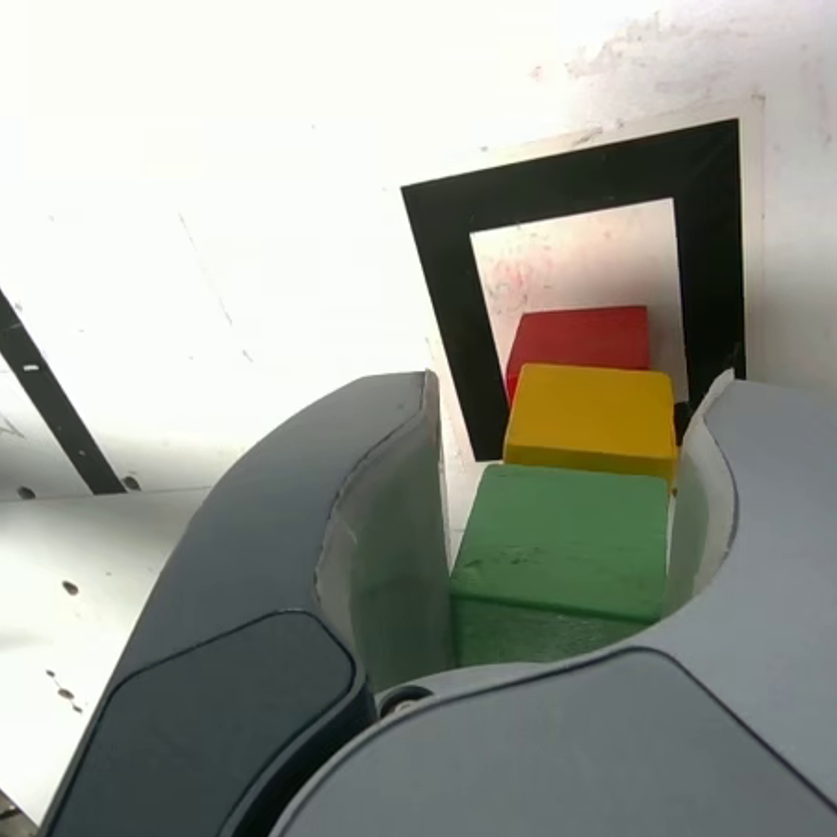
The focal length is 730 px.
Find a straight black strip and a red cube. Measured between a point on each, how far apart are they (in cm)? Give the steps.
Straight black strip: pixel (4, 334), depth ≈ 29.5 cm
Red cube: pixel (579, 338), depth ≈ 21.8 cm
Difference across the image ≈ 22.0 cm
Depth difference = 29.5 - 21.8 = 7.7 cm
Distance = sqrt(difference across the image^2 + depth difference^2) = sqrt(22.0^2 + 7.7^2) = 23.3 cm
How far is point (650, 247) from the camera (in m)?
0.217
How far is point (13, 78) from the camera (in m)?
0.229
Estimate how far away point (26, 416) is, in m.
0.321
